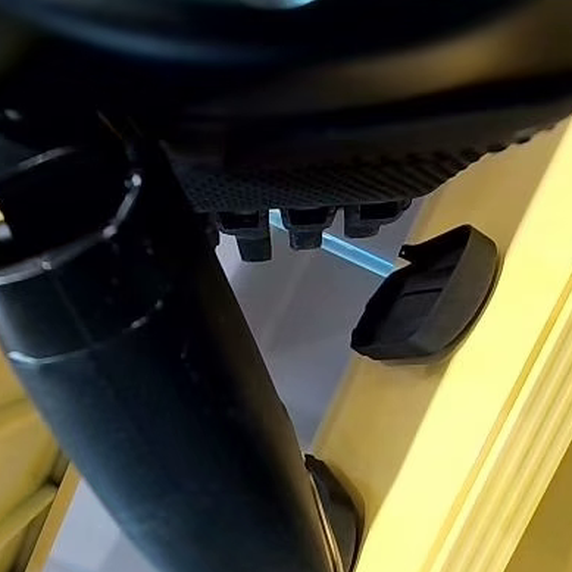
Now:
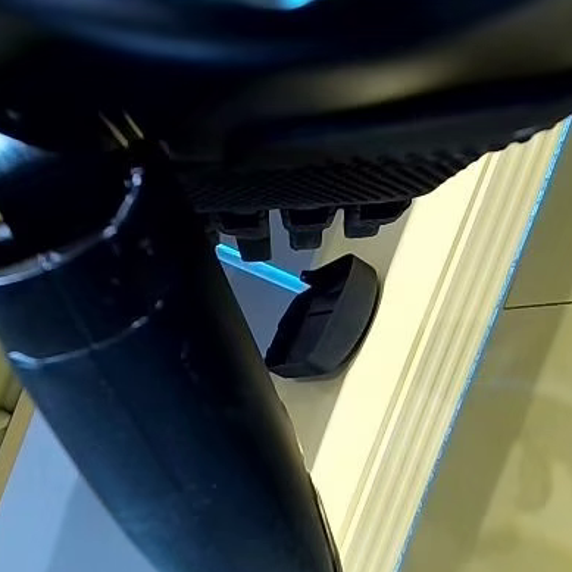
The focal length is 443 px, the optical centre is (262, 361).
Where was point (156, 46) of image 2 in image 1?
on the gripper
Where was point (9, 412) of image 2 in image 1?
hidden
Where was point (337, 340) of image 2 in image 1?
[445, 321]
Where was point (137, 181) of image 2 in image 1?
on the gripper
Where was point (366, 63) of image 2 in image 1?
on the gripper
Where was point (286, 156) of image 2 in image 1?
on the gripper
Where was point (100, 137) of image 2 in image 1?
on the gripper
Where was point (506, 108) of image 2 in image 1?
on the gripper
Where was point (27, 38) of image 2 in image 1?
on the gripper
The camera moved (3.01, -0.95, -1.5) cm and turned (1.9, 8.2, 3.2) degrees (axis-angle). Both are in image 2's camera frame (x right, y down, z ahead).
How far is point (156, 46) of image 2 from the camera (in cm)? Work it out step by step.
In image 1: it moves with the camera, so can't triangulate
Estimated depth ≈ 4.4 cm
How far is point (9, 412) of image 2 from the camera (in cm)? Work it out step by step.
In image 1: hidden, so can't triangulate
Estimated depth ≈ 72.1 cm
